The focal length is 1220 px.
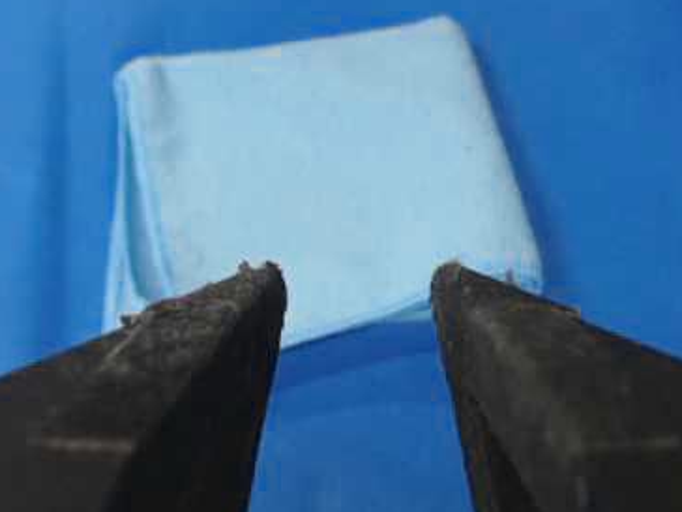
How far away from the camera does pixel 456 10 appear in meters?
0.53

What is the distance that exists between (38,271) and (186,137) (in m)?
0.08

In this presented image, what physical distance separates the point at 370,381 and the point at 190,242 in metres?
0.09

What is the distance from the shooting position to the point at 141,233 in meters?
0.45

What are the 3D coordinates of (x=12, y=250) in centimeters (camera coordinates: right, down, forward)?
(-12.4, -0.2, 46.0)

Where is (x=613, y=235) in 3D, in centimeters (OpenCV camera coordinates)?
(9.9, -0.7, 43.9)

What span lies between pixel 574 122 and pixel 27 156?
0.720 feet

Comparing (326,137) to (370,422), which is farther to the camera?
(326,137)

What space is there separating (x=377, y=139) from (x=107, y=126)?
115 millimetres

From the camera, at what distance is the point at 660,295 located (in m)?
0.42

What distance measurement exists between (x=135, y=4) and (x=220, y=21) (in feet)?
0.14

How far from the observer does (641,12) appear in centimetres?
51.9

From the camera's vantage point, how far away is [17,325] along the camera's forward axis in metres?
0.44

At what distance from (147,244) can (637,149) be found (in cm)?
19.0

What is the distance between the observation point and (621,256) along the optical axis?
433 mm

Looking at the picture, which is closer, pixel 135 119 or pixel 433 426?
pixel 433 426

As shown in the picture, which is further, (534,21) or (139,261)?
(534,21)

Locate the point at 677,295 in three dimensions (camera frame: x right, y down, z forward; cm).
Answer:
(11.6, 1.4, 41.9)

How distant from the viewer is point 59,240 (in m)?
0.46

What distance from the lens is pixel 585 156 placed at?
466mm

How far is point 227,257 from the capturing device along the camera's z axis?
436 millimetres
